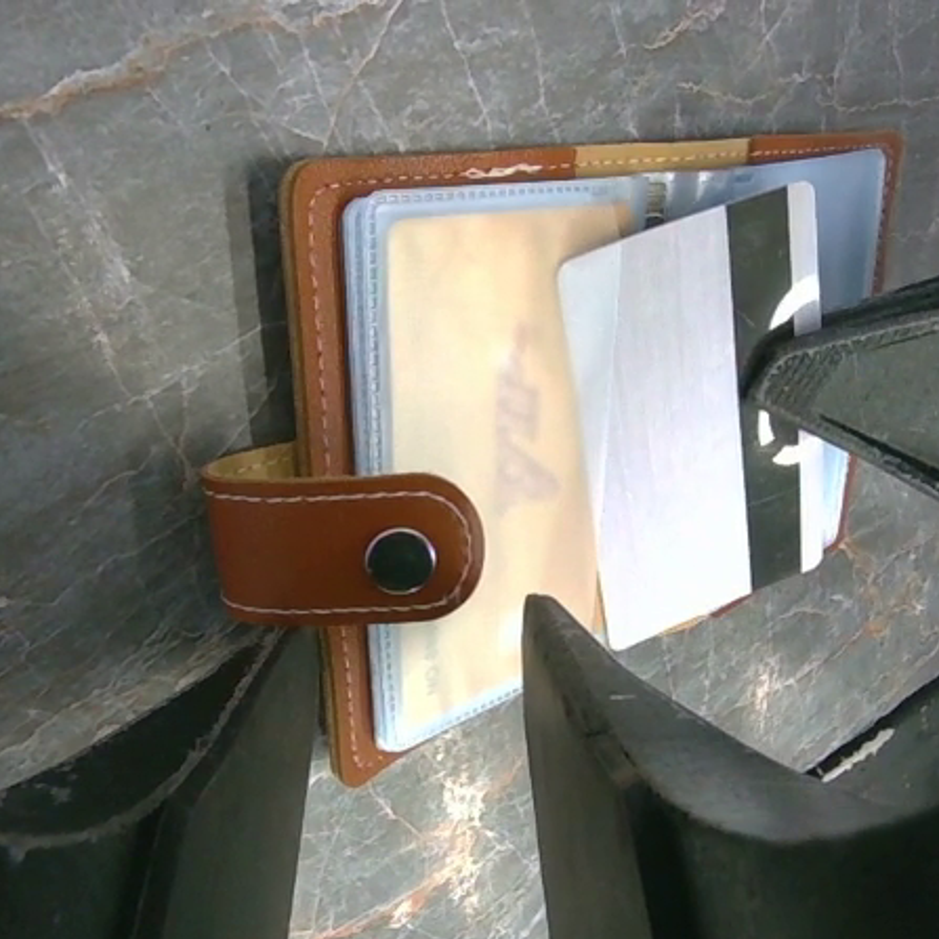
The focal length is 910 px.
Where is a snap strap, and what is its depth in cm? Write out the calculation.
Position in the image: (345, 549)
Endpoints: (211, 533), (482, 533)
Size in pixels = 482 - 211 = 271 px
Actual size ≈ 3.8 cm
Depth = focal length * actual size / size in pixels = 910 * 3.8 / 271 = 12.8 cm
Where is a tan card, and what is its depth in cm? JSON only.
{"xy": [467, 379], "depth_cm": 14.4}
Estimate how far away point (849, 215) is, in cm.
19.4
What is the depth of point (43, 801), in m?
0.072
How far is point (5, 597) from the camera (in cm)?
12.3
